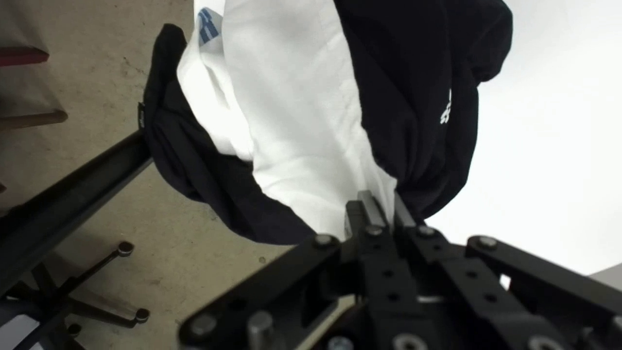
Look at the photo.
Input: Which is at a greater distance from the camera, the white cloth located at (x=297, y=97) or the spot at pixel (x=423, y=289)?
Output: The white cloth located at (x=297, y=97)
Input: I want to know how far the spot at pixel (x=155, y=15) is from the camera. Give it in cm. Roughly is fine.
Output: 115 cm
Input: Let me know the depth of the spot at pixel (x=18, y=53). Give it in cm. Roughly is fine.
Output: 115 cm
Input: closest to cam between the spot at pixel (x=117, y=158) and the spot at pixel (x=128, y=62)?
Output: The spot at pixel (x=117, y=158)
Input: What's the camera depth reading for the spot at pixel (x=47, y=184) (cm)? Roughly is fine.
Output: 144 cm
Input: Where along the depth axis is the spot at pixel (x=397, y=230), counting from the camera (cm)? Roughly is fine.
Output: 14 cm
